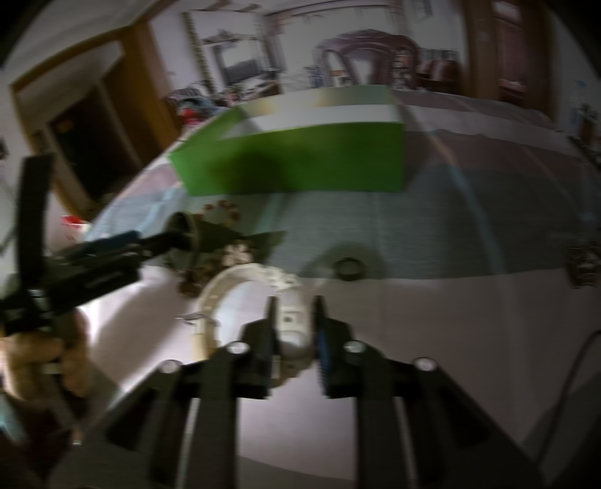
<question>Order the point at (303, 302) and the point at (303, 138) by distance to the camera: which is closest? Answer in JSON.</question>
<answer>{"result": "point at (303, 302)"}</answer>
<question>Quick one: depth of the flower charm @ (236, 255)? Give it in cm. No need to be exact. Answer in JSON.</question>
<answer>{"result_cm": 18}</answer>
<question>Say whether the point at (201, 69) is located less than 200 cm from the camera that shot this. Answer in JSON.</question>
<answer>{"result": false}</answer>
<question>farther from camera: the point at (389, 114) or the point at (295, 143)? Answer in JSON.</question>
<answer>{"result": "point at (389, 114)"}</answer>
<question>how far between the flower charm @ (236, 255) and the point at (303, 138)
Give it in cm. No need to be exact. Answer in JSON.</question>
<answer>{"result_cm": 12}</answer>
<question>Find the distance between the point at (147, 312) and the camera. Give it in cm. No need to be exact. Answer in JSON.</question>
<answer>{"result_cm": 18}</answer>
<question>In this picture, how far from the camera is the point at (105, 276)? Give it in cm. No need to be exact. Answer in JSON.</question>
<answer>{"result_cm": 11}</answer>
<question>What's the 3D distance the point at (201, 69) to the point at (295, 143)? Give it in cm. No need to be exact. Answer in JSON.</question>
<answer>{"result_cm": 415}</answer>
